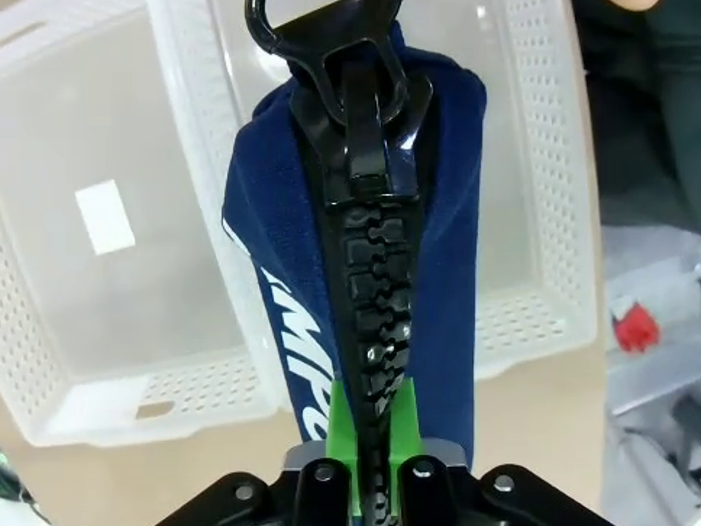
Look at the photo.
**Question:** What's the distance from my viewpoint to point (65, 131)? Roughly is fine. Tell me briefly.
**Answer:** The image puts point (65, 131) at a depth of 0.33 m.

**Question:** Say the depth of point (29, 387). Roughly is fine. Tell me briefly.
**Answer:** The distance from the camera to point (29, 387) is 0.35 m.

**Question:** Checking: how far is point (487, 152) from my camera right now? Roughly is fine. Tell me briefly.
**Answer:** Point (487, 152) lies at roughly 0.34 m from the camera.

**Question:** How far does point (598, 436) sit from point (29, 387)? Roughly is fine. Use a full sentence.
**Answer:** The actual distance between point (29, 387) and point (598, 436) is close to 0.50 m.

